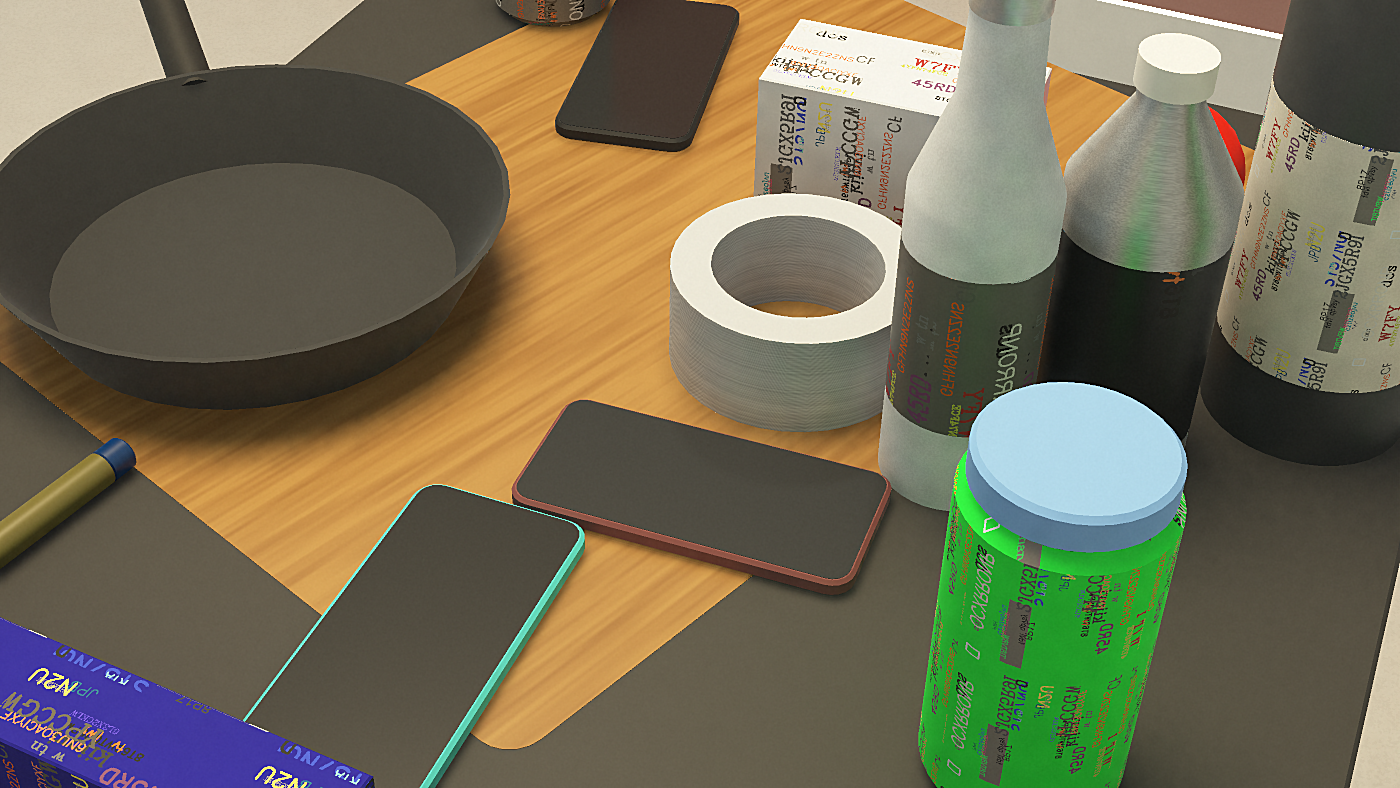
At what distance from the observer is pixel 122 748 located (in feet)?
2.094

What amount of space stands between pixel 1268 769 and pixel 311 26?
6.826ft

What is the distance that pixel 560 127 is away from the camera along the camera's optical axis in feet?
3.282

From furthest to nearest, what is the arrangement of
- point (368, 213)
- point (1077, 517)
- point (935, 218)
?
point (368, 213)
point (935, 218)
point (1077, 517)

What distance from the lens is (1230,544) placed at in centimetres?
77.9

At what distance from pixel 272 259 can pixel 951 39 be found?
0.413m

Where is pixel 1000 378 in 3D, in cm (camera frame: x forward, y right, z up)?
(74.8, 11.6, 0.6)

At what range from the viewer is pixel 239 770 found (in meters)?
0.632

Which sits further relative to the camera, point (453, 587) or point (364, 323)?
point (364, 323)

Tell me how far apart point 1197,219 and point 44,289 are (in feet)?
1.678

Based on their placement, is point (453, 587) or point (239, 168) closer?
point (453, 587)

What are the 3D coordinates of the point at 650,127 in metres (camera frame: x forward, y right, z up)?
(0.998, -0.026, 0.138)

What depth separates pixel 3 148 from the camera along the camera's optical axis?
230.1cm

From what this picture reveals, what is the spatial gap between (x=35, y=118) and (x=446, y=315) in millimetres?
1665

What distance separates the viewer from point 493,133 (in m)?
1.006

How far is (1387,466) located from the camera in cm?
81.7

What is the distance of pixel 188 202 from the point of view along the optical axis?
3.099ft
